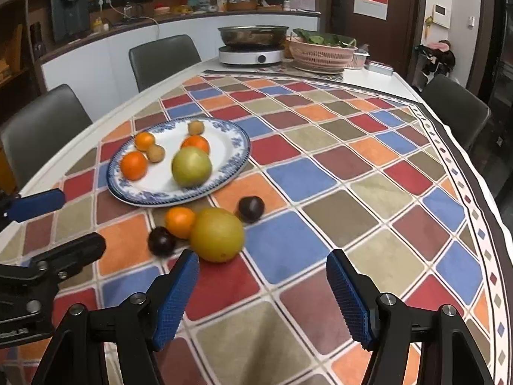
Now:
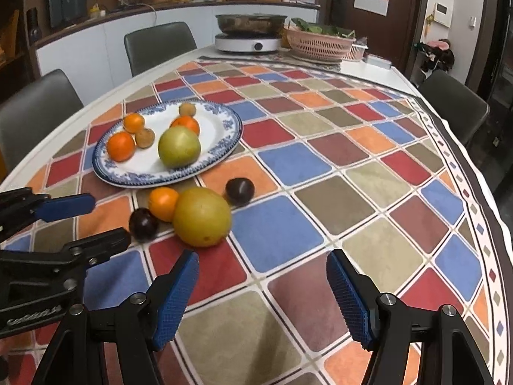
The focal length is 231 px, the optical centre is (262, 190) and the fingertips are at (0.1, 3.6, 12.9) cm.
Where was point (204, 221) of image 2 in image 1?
[220, 239]
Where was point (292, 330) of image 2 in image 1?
[302, 336]
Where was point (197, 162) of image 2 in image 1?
[208, 181]
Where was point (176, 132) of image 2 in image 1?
[188, 152]
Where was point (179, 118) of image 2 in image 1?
[189, 138]
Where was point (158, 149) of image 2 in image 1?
[172, 169]
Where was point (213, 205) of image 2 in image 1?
[227, 223]
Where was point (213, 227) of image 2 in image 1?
[228, 244]
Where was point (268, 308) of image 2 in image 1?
[280, 317]
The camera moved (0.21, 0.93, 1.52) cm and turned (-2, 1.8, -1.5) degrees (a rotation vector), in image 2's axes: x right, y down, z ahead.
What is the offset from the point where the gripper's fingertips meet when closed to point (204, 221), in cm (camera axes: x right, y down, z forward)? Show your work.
In image 1: (220, 239)
Lens distortion: small
Without the rotation = (220, 239) rotated by (2, -1.8, 1.5) degrees = (212, 230)
Parallax in y = 230 - 221 = 9 px, too small to triangulate
Estimated depth: about 16.1 cm
Right of the camera = (x - centre x) * depth / focal length = (204 - 262) * 16.1 / 231 = -4.0 cm
Down from the camera = (y - centre y) * depth / focal length = (221 - 190) * 16.1 / 231 = 2.2 cm
Offset = (right, down, depth) - fingertips = (-4.0, 2.2, 16.1) - (0.1, 3.6, 12.9) = (-4.1, -1.4, 3.2) cm
If I closed now, would that point be between the fingertips? no
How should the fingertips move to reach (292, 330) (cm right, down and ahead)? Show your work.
In image 1: (302, 336)
Lens distortion: too large to triangulate
Estimated depth: about 14.1 cm
Right of the camera: about 2.1 cm
Down from the camera: about 9.9 cm
Offset = (right, down, depth) - fingertips = (2.1, 9.9, 14.1) - (0.1, 3.6, 12.9) = (2.0, 6.3, 1.2) cm
If I closed now, would that point be between the fingertips? no
